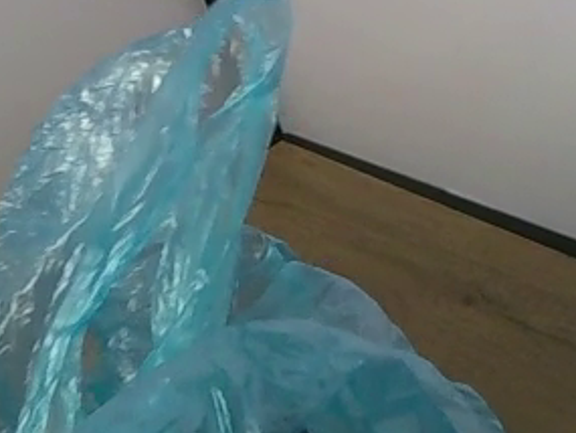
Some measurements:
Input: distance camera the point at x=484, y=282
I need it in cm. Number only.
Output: 74.7
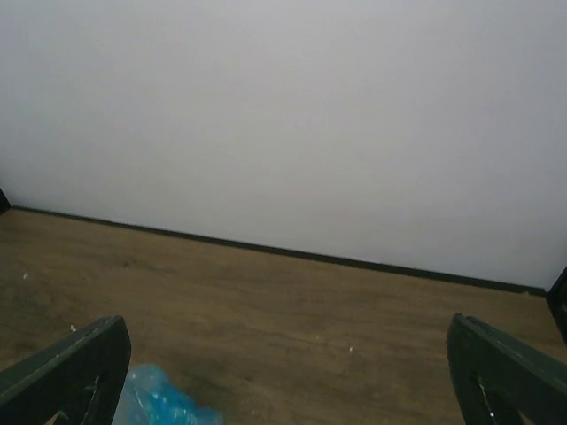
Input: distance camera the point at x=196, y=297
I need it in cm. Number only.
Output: 57.8
